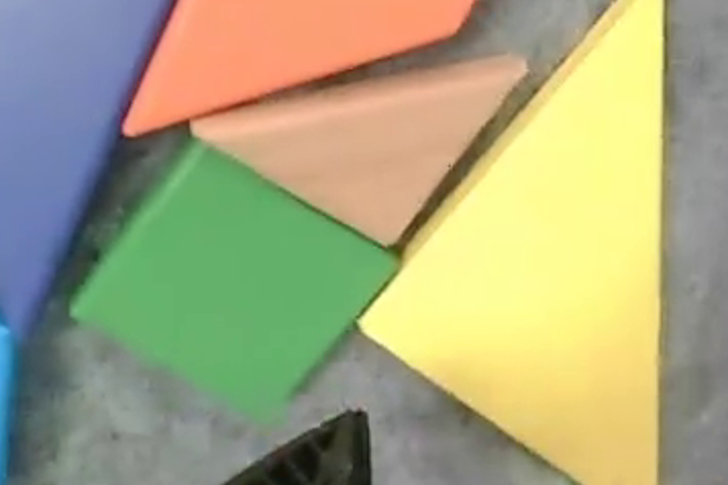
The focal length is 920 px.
[request] Counting the green square and the tan triangle at pixel column 368, row 137, how many lie further left in the image than the tan triangle at pixel column 368, row 137: one or none?
[reply] one
[request] To get rid of the yellow triangle at pixel column 561, row 267 with a single half-width crop, which side should I cut away, left or right?
[reply] right
[request] A tight bounding box around the green square must grow to also include the tan triangle at pixel column 368, row 137. Which side edge has to be pushed outward, the left or right one?
[reply] right
[request] Suppose the right side of the image were blacked out. Would the yellow triangle at pixel column 561, row 267 be hidden?
[reply] yes
